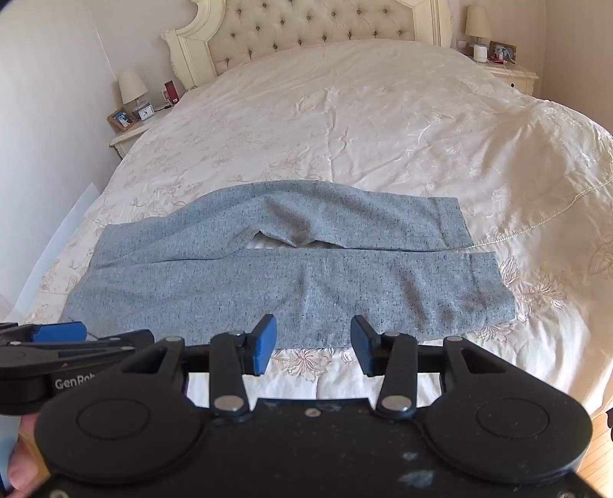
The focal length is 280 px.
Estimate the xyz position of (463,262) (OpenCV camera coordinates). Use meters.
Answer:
(0.227, 0.010, 0.397)

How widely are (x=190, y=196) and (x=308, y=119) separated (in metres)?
0.436

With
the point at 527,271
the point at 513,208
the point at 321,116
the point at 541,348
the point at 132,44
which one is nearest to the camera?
the point at 541,348

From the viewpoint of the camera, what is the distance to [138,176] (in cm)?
77.9

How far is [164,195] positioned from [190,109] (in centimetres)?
71.9

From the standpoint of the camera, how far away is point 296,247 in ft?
1.573

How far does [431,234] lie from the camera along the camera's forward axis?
17.59 inches

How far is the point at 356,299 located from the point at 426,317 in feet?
0.324

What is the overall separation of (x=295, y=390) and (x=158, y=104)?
2023mm

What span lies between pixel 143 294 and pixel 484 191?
683 millimetres

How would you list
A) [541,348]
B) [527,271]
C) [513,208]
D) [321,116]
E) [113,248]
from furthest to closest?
[321,116] > [113,248] > [513,208] > [527,271] > [541,348]

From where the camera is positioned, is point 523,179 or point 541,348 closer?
point 541,348

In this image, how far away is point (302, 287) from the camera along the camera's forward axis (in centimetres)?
42.0

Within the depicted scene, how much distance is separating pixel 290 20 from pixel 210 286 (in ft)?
5.668

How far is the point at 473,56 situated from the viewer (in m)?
1.321

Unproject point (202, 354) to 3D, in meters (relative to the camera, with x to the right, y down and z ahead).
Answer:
(-0.036, 0.032, 0.085)

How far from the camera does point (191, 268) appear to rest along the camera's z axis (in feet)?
1.583

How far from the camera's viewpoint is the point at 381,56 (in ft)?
3.789

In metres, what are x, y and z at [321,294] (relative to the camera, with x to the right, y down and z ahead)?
(0.011, 0.054, 0.409)

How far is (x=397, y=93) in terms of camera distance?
0.874 m

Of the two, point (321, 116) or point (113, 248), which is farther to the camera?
point (321, 116)

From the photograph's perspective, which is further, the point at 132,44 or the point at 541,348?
the point at 132,44

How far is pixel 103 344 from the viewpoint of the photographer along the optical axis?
4.37 inches
